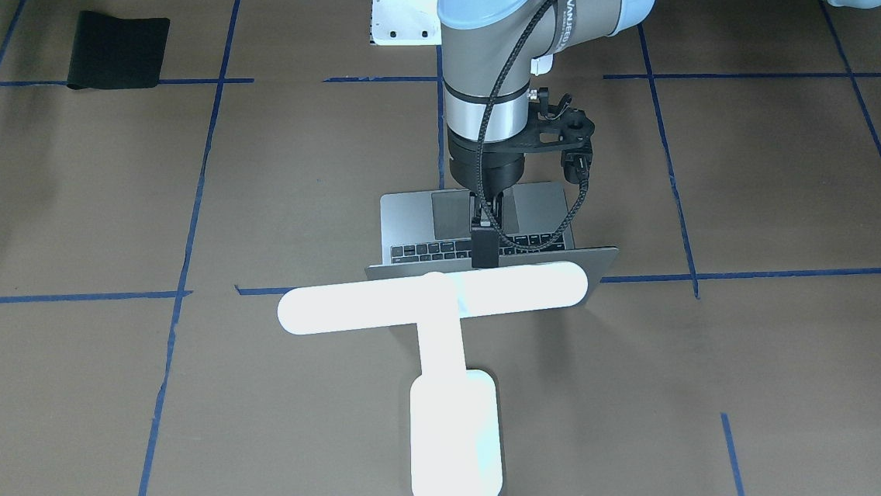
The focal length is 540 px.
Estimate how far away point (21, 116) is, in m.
0.926
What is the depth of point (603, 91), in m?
1.005
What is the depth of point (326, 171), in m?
0.911
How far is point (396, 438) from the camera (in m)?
0.741
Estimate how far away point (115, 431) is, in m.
0.728
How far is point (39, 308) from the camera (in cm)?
79.1
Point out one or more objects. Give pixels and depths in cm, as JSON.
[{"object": "grey laptop", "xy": [427, 232], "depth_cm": 86.1}, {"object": "black mouse pad", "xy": [108, 53], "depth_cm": 98.2}, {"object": "black braided cable", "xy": [478, 152], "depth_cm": 48.3}, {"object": "white desk lamp", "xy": [457, 412], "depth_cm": 43.5}]
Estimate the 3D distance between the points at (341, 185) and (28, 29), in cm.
68.9
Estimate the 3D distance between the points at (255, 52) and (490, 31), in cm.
76.4
